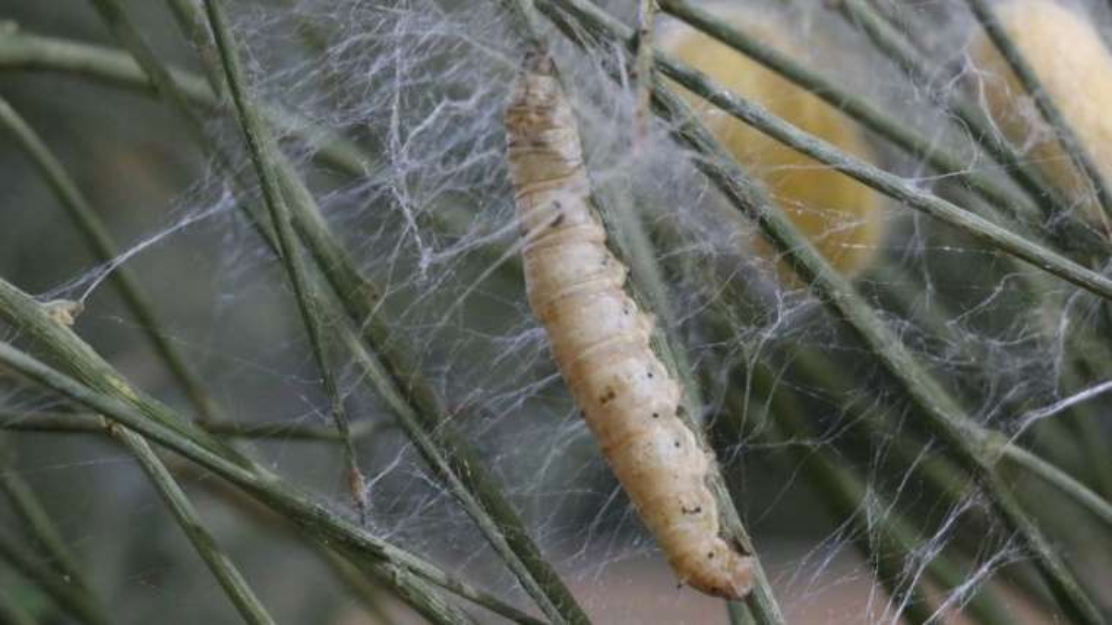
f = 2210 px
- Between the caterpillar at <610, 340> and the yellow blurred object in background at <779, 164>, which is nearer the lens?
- The caterpillar.
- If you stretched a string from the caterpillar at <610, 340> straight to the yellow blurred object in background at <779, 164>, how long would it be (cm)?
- About 6.7 cm.
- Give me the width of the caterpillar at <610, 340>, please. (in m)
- About 0.008 m.
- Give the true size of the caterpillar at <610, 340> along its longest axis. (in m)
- About 0.046 m.
